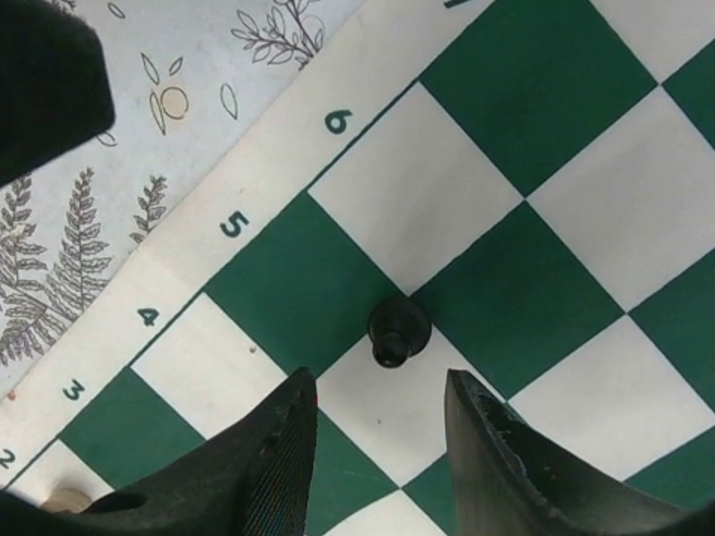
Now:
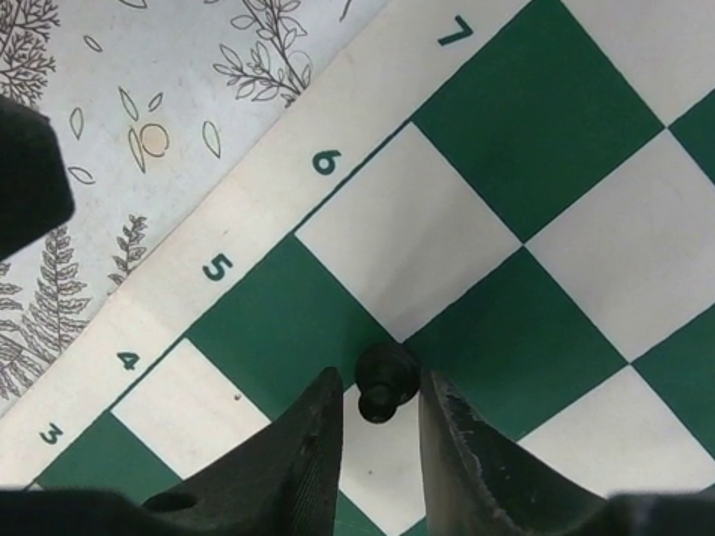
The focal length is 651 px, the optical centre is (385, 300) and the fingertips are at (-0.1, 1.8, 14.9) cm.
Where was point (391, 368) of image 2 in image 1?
[402, 319]
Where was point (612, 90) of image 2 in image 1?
[608, 49]
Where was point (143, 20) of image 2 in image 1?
out of view
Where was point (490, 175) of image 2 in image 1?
[494, 133]
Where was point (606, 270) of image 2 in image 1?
[603, 223]
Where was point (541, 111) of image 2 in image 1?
[542, 70]
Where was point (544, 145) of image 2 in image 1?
[544, 103]
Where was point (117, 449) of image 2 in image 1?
[137, 404]
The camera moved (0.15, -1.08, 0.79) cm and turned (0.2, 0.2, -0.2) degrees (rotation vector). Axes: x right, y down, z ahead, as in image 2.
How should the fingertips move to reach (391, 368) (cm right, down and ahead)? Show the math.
Same point in image 1: (402, 319)
Lens distortion: small
Corrected for the turn = (402, 319) rotated by (-0.2, -0.2, 0.2) degrees = (400, 321)
Shift in y = 321 - 368 = -47 px
Pixels from centre = 321 - 300 = 21 px
Depth = (focal length * move down - pixels from centre * move ahead) / shift = (651 * (-1.08) - 21 * 0.79) / (-47) = (-703.08 - 16.59) / (-47) = -719.67 / (-47) = 15.3 cm
Right of the camera = (x - centre x) * depth / focal length = (391 - 385) * 15.3 / 651 = 0.1 cm
Down from the camera = (y - centre y) * depth / focal length = (368 - 300) * 15.3 / 651 = 1.6 cm
From the fingertips = (right, down, depth) - fingertips = (0.1, 1.6, 15.3) - (-0.1, 1.8, 14.9) = (0.2, -0.2, 0.4) cm
Between the fingers? yes
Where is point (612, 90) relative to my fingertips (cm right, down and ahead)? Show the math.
Same point in image 1: (608, 49)
Lens distortion: small
Corrected for the turn = (608, 49) rotated by (-0.2, -0.2, 0.2) degrees = (606, 53)
Shift in y = 53 - 90 = -37 px
Pixels from centre = 53 - 300 = -247 px
Depth = (focal length * move down - pixels from centre * move ahead) / shift = (651 * (-1.08) - (-247) * 0.79) / (-37) = (-703.08 - (-195.13)) / (-37) = -507.95 / (-37) = 13.7 cm
Right of the camera = (x - centre x) * depth / focal length = (612 - 385) * 13.7 / 651 = 4.8 cm
Down from the camera = (y - centre y) * depth / focal length = (90 - 300) * 13.7 / 651 = -4.4 cm
From the fingertips = (right, down, depth) - fingertips = (4.8, -4.4, 13.7) - (-0.1, 1.8, 14.9) = (4.9, -6.2, -1.2) cm
Between the fingers? no
